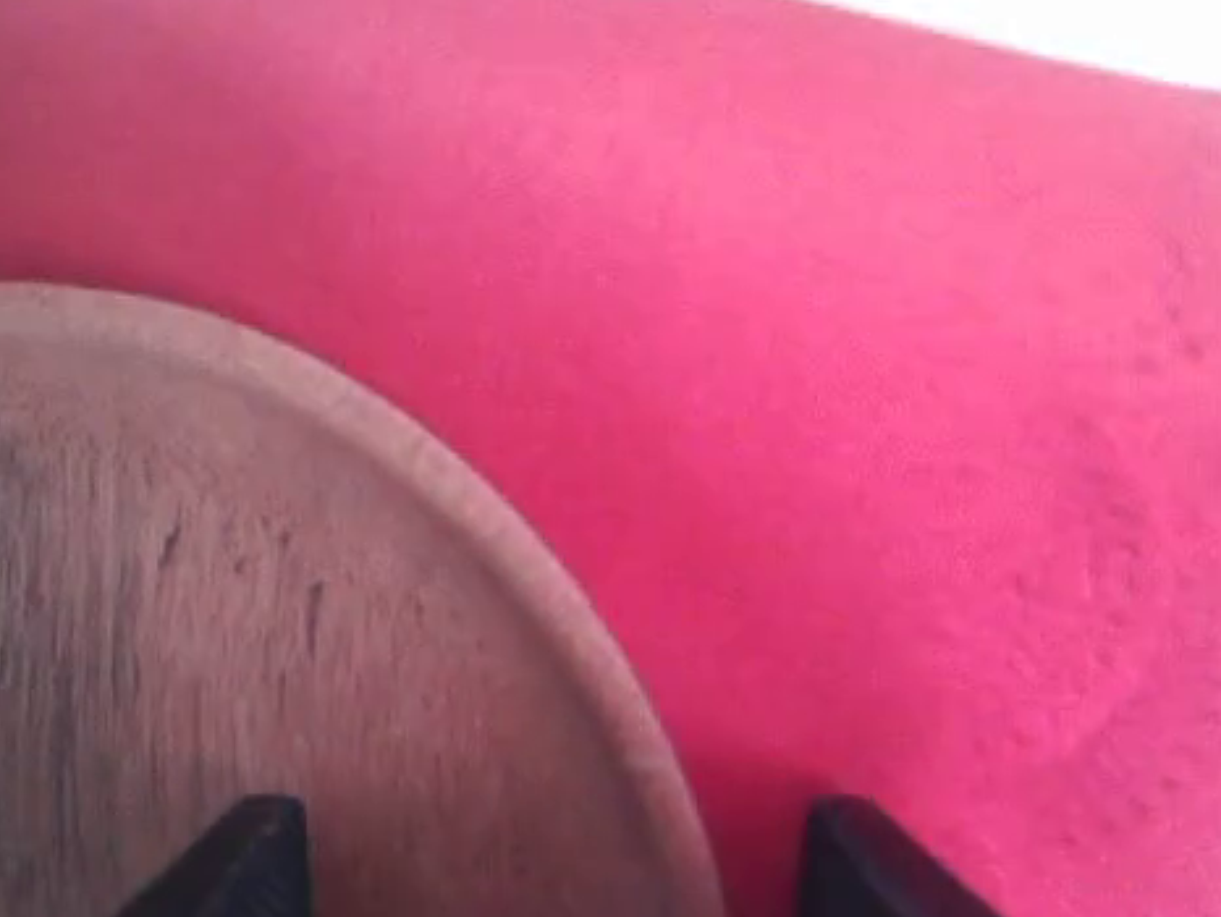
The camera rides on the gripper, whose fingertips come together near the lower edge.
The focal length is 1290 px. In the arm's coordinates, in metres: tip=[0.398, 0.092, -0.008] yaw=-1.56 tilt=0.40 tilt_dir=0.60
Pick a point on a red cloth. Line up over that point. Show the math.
Red cloth: at (931, 381)
Spot straight below the gripper: (568, 897)
Error right in the picture ≈ 0.032 m
Error up in the picture ≈ 0.048 m
Picture right, in the arm's axes = (cos(yaw), sin(yaw)) = (cos(-1.56), sin(-1.56)) = (0.011, -1.000)
Picture up, in the arm's axes = (-sin(yaw), cos(yaw)) = (1.000, 0.011)
Move = error right * picture right + error up * picture up = 0.032 * (0.011, -1.000) + 0.048 * (1.000, 0.011) = (0.048, -0.031) m
Goal = tip + move = (0.398, 0.092) + (0.048, -0.031) = (0.446, 0.061) m
Distance to move = sqrt(0.048^2 + (-0.031)^2) = 0.057 m
Already lined up (within 0.02 m)? 0.057 >= 0.02, so no
